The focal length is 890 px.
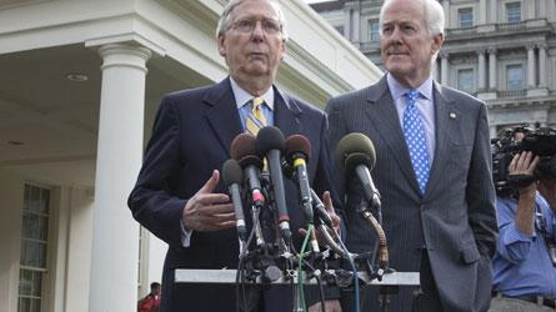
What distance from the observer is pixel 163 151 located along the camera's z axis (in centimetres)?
292

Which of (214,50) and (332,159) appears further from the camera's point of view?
(214,50)

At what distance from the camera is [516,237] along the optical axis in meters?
4.67

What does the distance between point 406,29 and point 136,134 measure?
723 cm

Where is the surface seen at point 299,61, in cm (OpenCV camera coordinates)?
(33, -142, 1358)

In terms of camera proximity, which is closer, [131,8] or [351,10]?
[131,8]

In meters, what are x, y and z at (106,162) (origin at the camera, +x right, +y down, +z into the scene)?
(-1.89, 0.08, 10.00)

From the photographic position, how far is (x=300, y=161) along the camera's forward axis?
85.3 inches

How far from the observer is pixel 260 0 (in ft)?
9.79

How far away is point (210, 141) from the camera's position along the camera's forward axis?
9.64ft

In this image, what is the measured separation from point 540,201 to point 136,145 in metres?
5.78

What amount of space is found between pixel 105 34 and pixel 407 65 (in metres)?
7.56

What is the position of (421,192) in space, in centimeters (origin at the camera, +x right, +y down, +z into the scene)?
(50, 13, 308)

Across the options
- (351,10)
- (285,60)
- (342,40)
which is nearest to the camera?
(285,60)

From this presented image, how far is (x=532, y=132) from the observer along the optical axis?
4326mm

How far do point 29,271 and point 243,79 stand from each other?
17.0 metres

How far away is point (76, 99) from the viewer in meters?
13.6

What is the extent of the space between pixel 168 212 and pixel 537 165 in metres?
2.35

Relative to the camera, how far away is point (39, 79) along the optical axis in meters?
12.5

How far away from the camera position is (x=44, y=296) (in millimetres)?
19336

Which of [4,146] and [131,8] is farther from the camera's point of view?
[4,146]

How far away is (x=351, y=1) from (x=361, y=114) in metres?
46.9

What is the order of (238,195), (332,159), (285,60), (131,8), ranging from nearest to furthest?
(238,195) < (332,159) < (131,8) < (285,60)
